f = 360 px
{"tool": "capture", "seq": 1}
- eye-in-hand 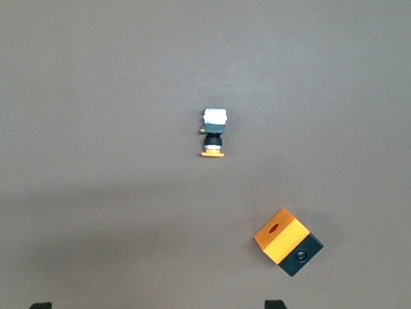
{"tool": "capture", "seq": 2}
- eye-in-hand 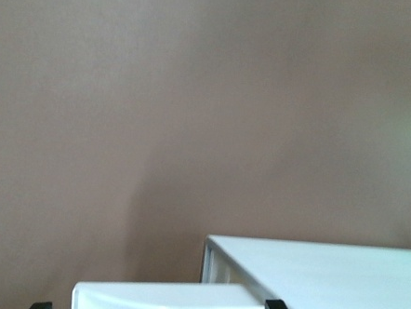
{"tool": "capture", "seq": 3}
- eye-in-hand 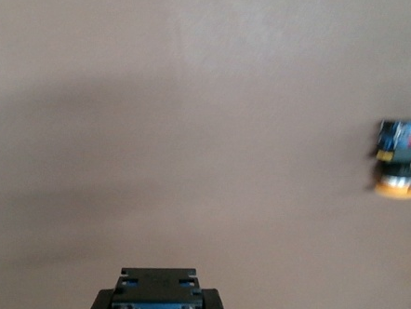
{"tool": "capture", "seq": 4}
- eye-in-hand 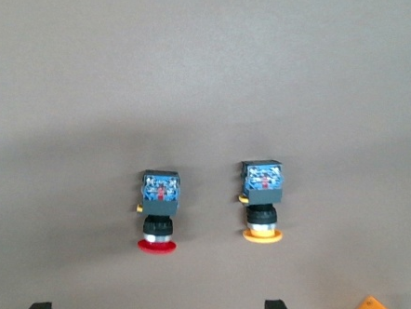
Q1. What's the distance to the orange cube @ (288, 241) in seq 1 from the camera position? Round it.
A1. Depth: 55 centimetres.

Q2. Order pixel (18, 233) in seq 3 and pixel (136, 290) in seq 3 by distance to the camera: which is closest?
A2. Pixel (136, 290) in seq 3 sits closer.

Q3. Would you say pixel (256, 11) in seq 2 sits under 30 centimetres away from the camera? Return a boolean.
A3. False

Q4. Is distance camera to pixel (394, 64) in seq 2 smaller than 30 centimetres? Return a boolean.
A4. False

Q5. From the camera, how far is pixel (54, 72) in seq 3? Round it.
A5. I'd estimate 34 centimetres.

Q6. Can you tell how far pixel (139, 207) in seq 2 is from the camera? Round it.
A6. Estimated at 47 centimetres.

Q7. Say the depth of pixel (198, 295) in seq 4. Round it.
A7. Depth: 38 centimetres.

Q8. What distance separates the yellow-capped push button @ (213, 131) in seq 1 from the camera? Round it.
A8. Depth: 58 centimetres.

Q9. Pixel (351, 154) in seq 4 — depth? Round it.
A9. I'd estimate 37 centimetres.

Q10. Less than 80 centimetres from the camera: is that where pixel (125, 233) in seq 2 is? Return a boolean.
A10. True

